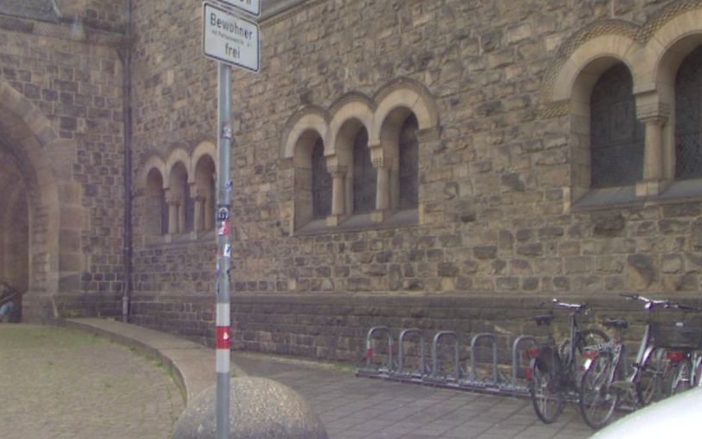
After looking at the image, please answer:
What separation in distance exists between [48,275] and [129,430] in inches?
443

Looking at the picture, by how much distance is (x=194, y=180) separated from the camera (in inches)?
667

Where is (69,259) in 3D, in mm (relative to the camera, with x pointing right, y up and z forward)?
(-6140, -813, 17911)

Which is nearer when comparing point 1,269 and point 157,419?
point 157,419

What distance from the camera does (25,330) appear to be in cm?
1657

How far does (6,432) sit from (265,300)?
7160 mm

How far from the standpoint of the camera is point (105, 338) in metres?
15.5

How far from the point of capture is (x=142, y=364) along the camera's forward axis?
40.6ft

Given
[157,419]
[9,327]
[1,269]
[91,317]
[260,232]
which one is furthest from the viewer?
[1,269]

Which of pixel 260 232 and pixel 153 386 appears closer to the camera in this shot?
pixel 153 386

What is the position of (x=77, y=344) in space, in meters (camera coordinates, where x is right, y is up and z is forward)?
(-4.94, -2.14, 14.74)

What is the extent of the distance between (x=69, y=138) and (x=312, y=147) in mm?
6432

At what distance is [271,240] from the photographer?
49.0ft

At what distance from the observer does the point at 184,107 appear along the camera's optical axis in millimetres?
17349

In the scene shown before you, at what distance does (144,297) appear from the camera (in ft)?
59.4

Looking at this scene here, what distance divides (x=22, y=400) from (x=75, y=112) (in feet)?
33.0

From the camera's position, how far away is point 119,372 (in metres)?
11.7

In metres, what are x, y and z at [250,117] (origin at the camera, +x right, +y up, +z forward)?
(-1.86, 1.79, 15.56)

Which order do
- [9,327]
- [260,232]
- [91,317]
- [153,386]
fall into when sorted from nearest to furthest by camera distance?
[153,386] → [260,232] → [9,327] → [91,317]

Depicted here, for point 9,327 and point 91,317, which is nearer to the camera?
point 9,327

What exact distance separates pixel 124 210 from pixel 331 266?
715 centimetres

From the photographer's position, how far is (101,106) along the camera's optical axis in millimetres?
18674

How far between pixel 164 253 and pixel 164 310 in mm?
1175
